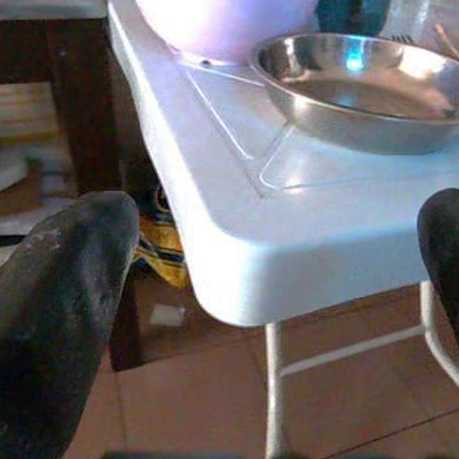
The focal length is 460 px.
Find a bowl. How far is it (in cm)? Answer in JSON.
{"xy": [210, 3], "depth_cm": 27.8}
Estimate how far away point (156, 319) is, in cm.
96.6
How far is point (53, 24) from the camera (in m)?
0.474
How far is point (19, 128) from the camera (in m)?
0.959
